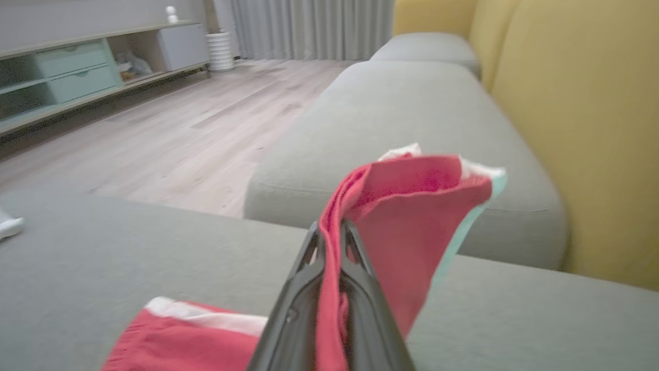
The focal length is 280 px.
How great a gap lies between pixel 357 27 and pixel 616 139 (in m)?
3.338

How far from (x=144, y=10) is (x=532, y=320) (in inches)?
129.03

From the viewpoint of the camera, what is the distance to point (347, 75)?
1.107 meters

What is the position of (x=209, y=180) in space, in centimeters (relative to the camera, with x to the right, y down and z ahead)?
(-51.0, -2.1, 120.1)

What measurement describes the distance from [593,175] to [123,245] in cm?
65.5

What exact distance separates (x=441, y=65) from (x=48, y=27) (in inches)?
97.39

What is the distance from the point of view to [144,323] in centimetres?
16.9

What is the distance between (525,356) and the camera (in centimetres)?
19.8

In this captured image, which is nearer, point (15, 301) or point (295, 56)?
point (15, 301)

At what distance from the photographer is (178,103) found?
86.21 inches

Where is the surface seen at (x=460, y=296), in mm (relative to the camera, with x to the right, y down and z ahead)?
(120, 101, 250)

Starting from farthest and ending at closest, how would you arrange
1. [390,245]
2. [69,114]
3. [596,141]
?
1. [69,114]
2. [596,141]
3. [390,245]

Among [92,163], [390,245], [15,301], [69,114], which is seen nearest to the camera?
[390,245]

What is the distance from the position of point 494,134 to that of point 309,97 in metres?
1.727

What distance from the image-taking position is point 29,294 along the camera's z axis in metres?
0.254

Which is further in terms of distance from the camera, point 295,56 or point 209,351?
point 295,56

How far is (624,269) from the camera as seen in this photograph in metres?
0.356

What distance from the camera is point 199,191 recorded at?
1.125m

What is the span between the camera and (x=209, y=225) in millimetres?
359

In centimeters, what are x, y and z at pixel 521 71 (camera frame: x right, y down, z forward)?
(58.9, -34.9, 87.7)

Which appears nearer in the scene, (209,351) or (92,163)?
(209,351)

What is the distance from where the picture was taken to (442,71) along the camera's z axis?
1070mm

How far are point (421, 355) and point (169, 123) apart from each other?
6.607 feet
